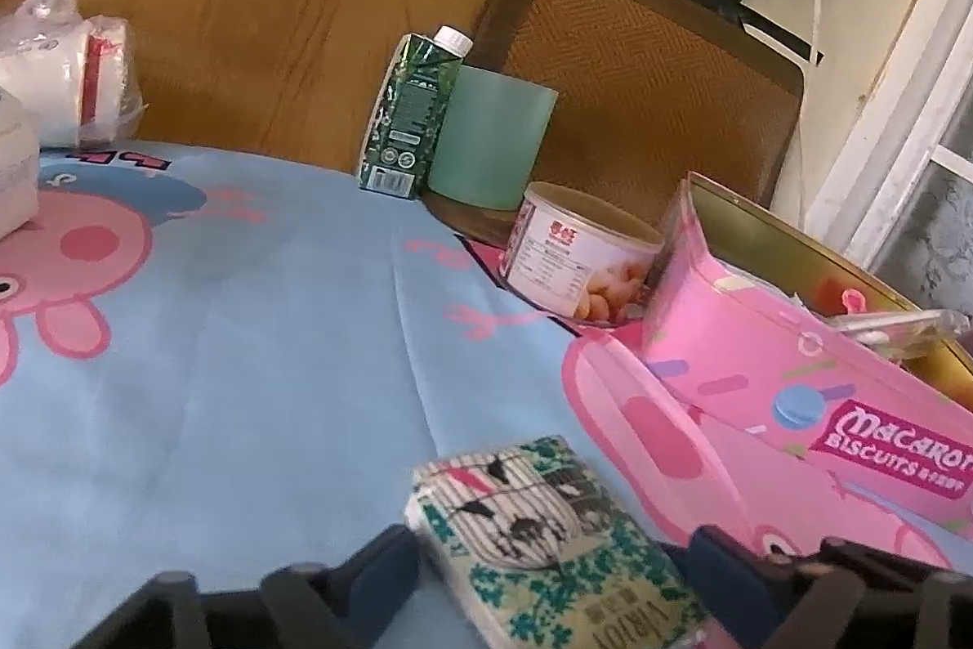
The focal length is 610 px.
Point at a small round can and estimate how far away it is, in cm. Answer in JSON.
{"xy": [589, 268], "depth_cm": 31.1}
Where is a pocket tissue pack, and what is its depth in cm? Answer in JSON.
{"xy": [548, 570], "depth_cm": 14.1}
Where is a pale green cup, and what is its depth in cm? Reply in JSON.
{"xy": [495, 137], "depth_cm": 40.6}
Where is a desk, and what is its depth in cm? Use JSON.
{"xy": [221, 366], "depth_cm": 18.3}
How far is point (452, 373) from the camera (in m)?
0.235
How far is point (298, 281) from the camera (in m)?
0.247
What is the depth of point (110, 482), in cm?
12.8
